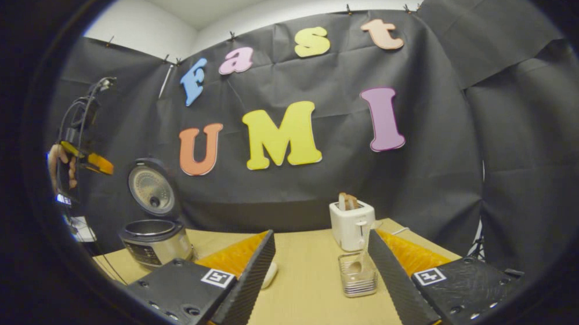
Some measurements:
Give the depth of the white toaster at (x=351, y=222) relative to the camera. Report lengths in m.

0.517

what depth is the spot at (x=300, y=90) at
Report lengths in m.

0.852

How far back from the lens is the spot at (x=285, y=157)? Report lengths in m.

0.833

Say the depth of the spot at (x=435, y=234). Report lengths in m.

0.567

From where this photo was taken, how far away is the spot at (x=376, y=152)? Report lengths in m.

0.714

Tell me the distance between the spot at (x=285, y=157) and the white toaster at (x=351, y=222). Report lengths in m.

0.437

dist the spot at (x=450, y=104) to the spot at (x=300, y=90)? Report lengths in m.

0.712

